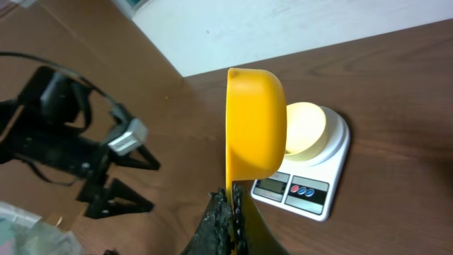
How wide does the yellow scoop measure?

26 mm.

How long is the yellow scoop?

52 mm.

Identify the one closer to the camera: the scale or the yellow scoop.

The yellow scoop.

